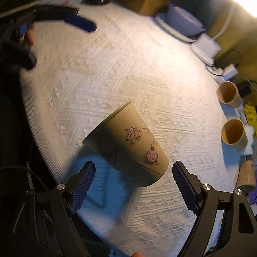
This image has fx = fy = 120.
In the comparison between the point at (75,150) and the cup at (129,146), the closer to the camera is the cup at (129,146).
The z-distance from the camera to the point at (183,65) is 0.27 meters.
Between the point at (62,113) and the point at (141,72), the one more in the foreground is the point at (62,113).
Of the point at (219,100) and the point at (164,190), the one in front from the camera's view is the point at (164,190).
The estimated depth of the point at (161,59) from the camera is 0.24 meters.
